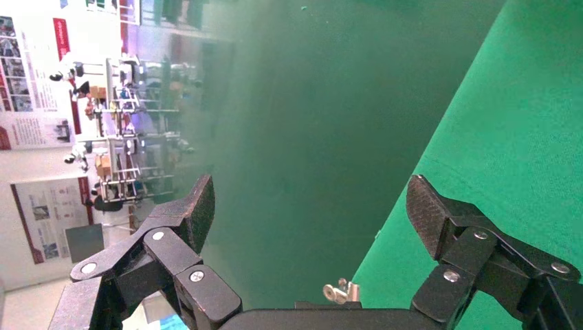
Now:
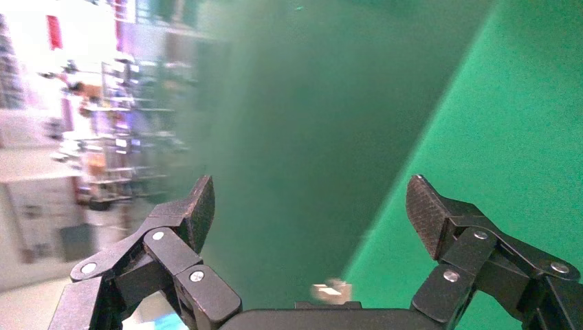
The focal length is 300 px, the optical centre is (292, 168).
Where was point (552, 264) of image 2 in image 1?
on the gripper
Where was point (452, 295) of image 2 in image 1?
on the gripper
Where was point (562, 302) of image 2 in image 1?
on the gripper
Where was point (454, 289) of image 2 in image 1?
on the gripper
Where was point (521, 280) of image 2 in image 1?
on the gripper
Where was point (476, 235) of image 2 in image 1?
on the gripper
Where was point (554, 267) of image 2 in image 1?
on the gripper
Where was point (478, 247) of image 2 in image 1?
on the gripper
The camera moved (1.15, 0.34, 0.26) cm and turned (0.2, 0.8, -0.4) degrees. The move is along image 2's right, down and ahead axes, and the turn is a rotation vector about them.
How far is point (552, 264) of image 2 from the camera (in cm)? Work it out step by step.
Match in image 1: it moves with the camera, so can't triangulate
Estimated depth: about 9.2 cm
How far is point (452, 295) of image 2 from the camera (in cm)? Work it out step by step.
Match in image 1: it moves with the camera, so can't triangulate
Estimated depth: about 7.8 cm
